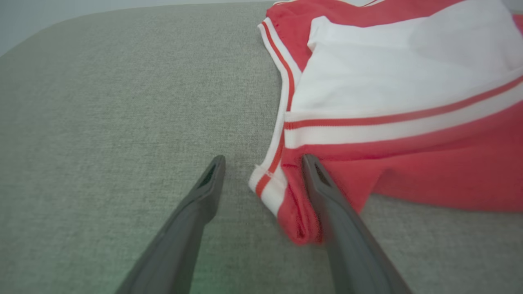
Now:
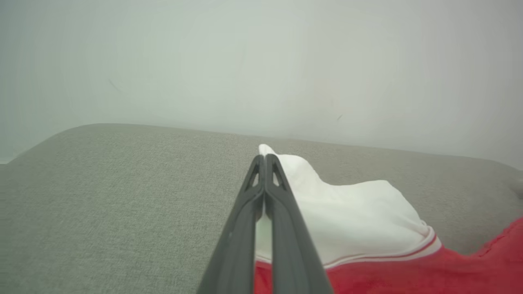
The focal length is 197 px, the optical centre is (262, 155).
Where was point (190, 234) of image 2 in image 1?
[199, 93]
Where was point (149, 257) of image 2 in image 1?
[143, 123]
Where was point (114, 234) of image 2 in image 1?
[94, 105]
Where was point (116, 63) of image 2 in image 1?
out of view
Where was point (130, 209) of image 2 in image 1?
[113, 77]
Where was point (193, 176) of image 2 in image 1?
[194, 33]
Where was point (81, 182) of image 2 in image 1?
[53, 63]
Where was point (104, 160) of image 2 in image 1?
[80, 39]
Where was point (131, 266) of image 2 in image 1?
[120, 137]
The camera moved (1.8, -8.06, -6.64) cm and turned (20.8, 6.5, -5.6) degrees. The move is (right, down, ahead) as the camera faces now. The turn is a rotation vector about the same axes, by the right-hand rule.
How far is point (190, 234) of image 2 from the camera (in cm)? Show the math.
In image 1: (199, 93)
Lens distortion: small
Corrected for the turn = (199, 93) rotated by (-20.8, -6.5, 5.6) degrees = (180, 159)
Shift in y = 159 - 234 = -75 px
Pixels from centre = 159 - 155 = 4 px
Depth = (focal length * move down - pixels from centre * move ahead) / shift = (197 * (-8.06) - 4 * (-6.64)) / (-75) = (-1587.82 - (-26.56)) / (-75) = -1561.26 / (-75) = 20.8 cm
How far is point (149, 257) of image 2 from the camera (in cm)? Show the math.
In image 1: (143, 123)
Lens distortion: small
Corrected for the turn = (143, 123) rotated by (-20.8, -6.5, 5.6) degrees = (111, 182)
Shift in y = 182 - 257 = -75 px
Pixels from centre = 182 - 155 = 27 px
Depth = (focal length * move down - pixels from centre * move ahead) / shift = (197 * (-8.06) - 27 * (-6.64)) / (-75) = (-1587.82 - (-179.28)) / (-75) = -1408.54 / (-75) = 18.8 cm
